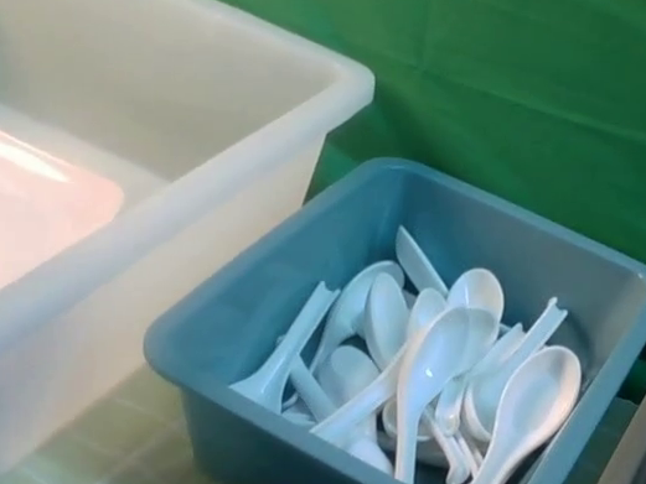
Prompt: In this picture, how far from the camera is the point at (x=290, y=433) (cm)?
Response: Around 56.1 cm.

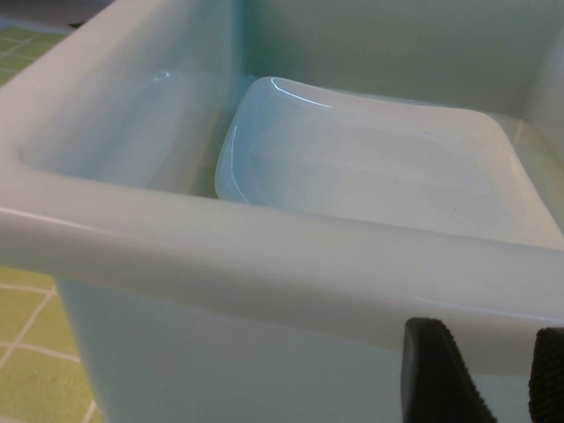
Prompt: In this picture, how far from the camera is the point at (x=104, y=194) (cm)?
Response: Around 14.2 cm.

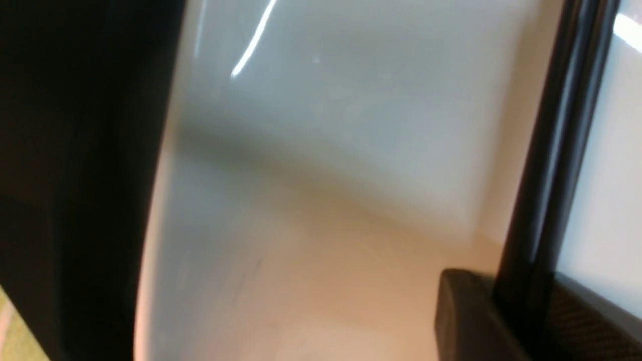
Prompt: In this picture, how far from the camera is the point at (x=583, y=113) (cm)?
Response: Around 9.0 cm.

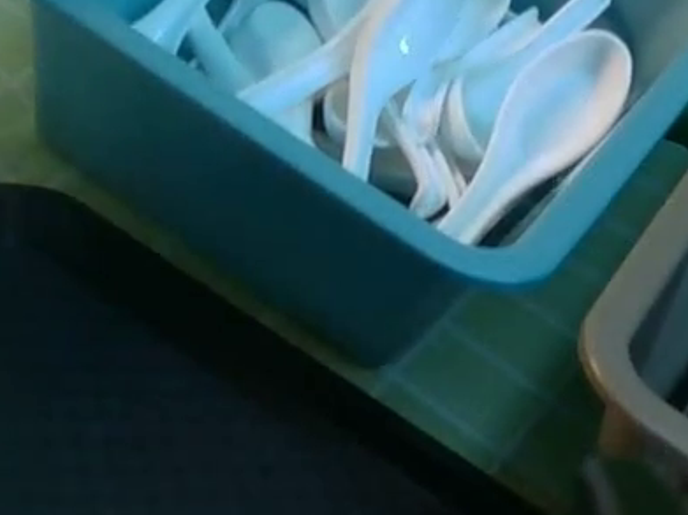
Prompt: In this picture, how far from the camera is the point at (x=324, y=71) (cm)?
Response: Around 61.6 cm.

